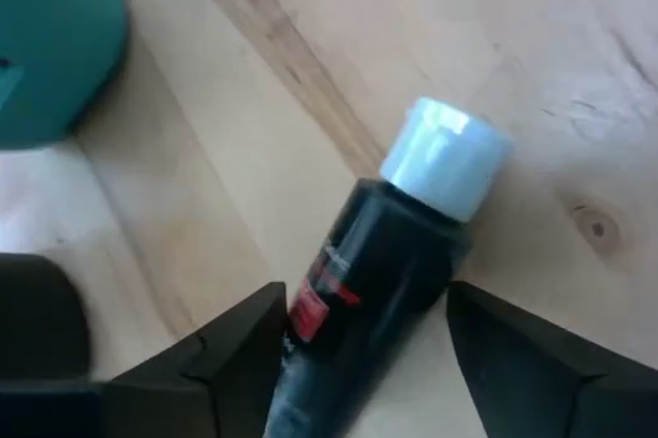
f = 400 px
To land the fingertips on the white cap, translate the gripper 1 centimetre right, 4 centimetres up and 1 centimetre back.
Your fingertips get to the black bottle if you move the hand 0 centimetres right, 2 centimetres up and 2 centimetres back.
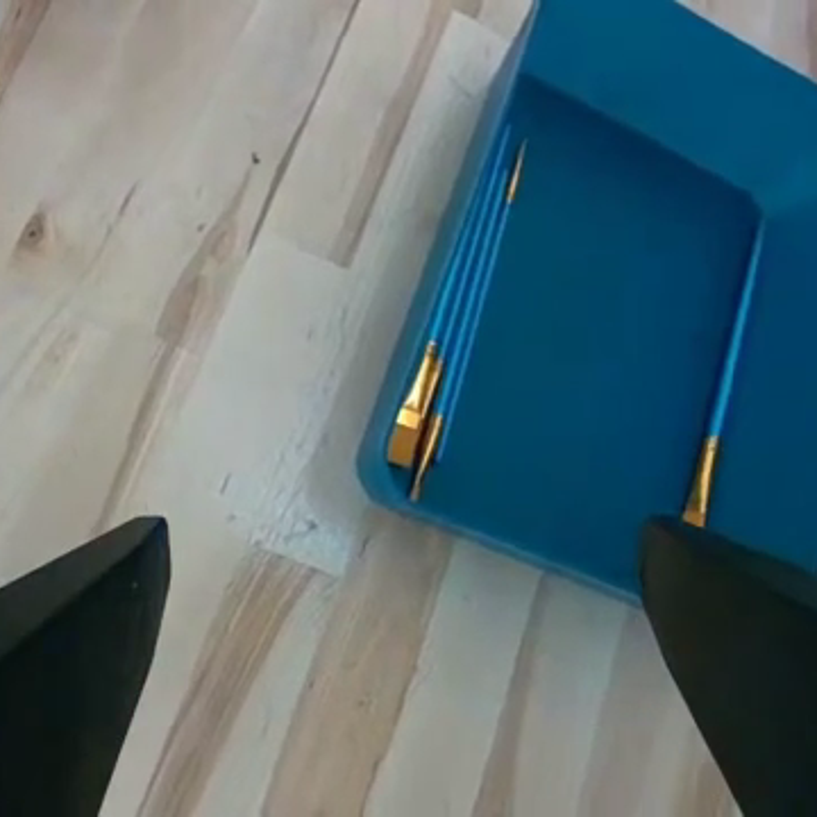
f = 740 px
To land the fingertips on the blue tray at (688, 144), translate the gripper 17 centimetres right, 6 centimetres up and 31 centimetres forward.
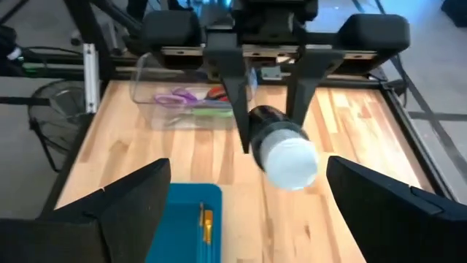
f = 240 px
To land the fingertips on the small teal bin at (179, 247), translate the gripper 10 centimetres left, 26 centimetres down and 20 centimetres forward.
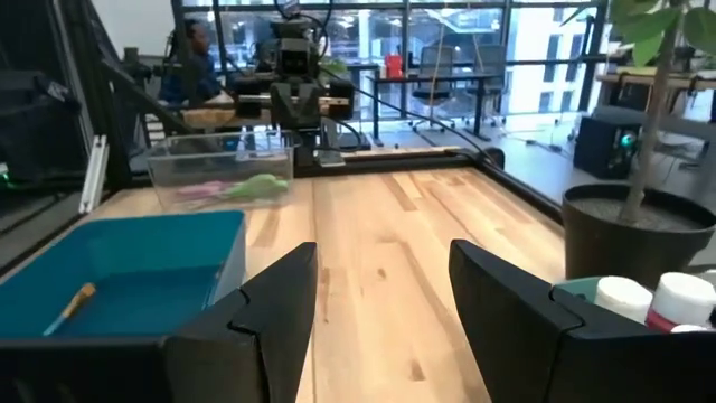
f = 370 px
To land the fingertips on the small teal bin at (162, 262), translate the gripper 24 centimetres left, 17 centimetres down and 28 centimetres forward.
